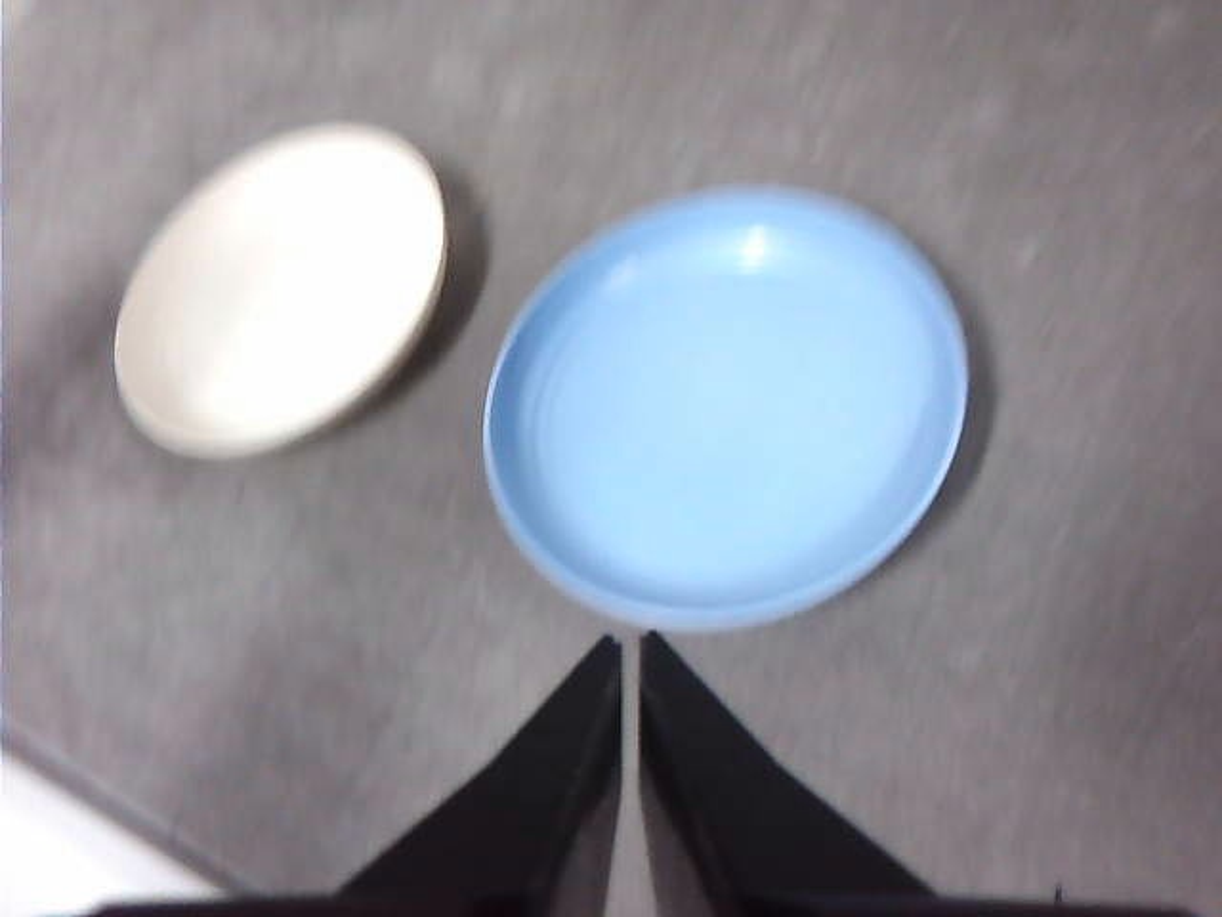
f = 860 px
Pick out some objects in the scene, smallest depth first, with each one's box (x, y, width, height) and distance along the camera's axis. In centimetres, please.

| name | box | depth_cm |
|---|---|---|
| blue plate | [483, 189, 485, 441] | 37.2 |
| white bowl | [115, 124, 330, 334] | 47.8 |

